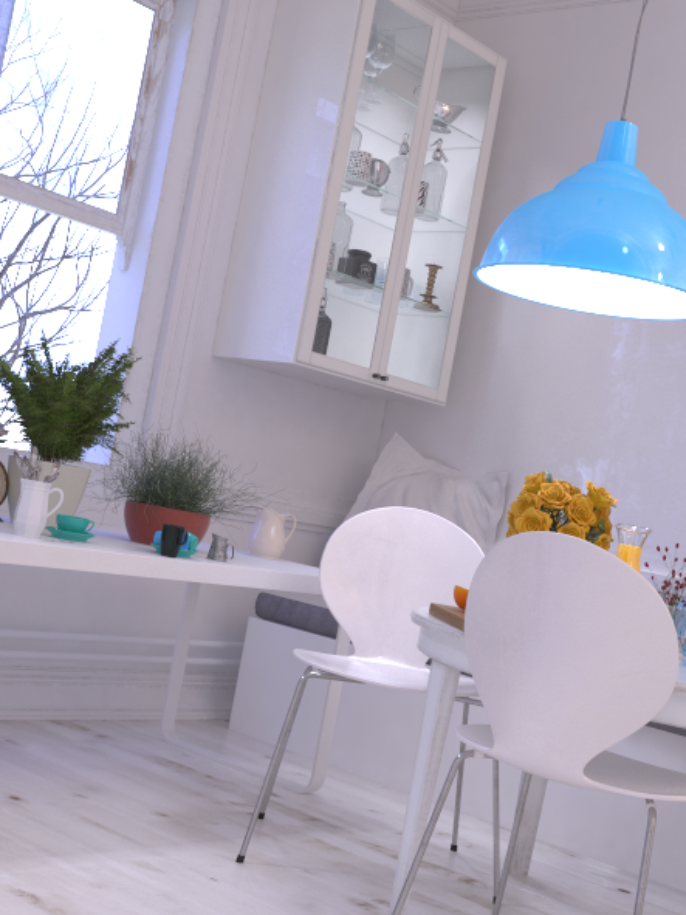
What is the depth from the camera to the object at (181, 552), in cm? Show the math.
Edges: (153, 552), (197, 549)
Physical size parallel to the image plane ≈ 11.1 cm
Size in pixels = √((197 - 153)² + (552 - 549)²) = 44 px
Focal length ≈ 1370 px
Distance = focal length × physical size / size in pixels = 1370 × 11.1 / 44 = 345.6 cm
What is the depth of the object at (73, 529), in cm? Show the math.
Edges: (47, 523), (93, 533)
Physical size parallel to the image plane ≈ 11.4 cm
Size in pixels = √((93 - 47)² + (533 - 523)²) = 47 px
Distance = focal length × physical size / size in pixels = 1370 × 11.4 / 47 = 332.3 cm
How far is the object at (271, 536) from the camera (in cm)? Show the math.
Edges: (276, 511), (261, 557)
Physical size parallel to the image plane ≈ 14.6 cm
Size in pixels = √((276 - 261)² + (557 - 511)²) = 48 px
Distance = focal length × physical size / size in pixels = 1370 × 14.6 / 48 = 416.7 cm
